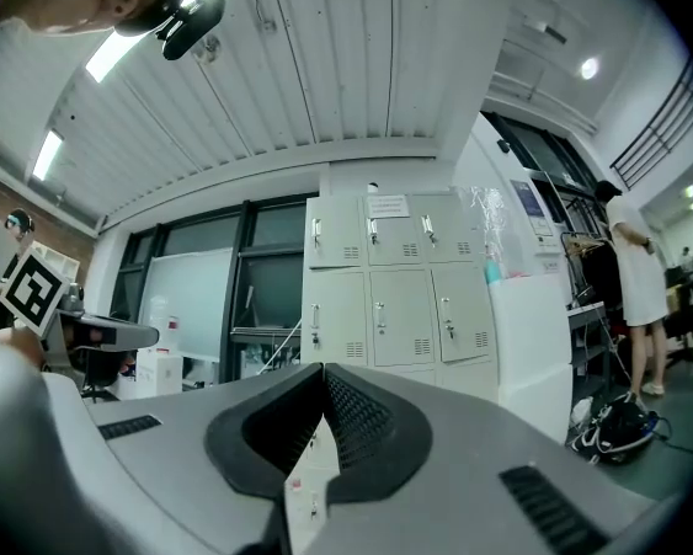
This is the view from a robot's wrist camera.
Question: What's the depth of the spot at x=436, y=179 in this frame?
Answer: About 1.595 m.

Question: What's the depth of the spot at x=374, y=326 in this frame?
Answer: About 0.798 m.

Question: What's the depth of the spot at x=289, y=341 in this frame?
Answer: About 1.468 m.

Question: What's the depth of the spot at x=345, y=225 in this frame?
Answer: About 0.947 m.

Question: What's the depth of the spot at x=346, y=359 in this frame?
Answer: About 0.760 m.

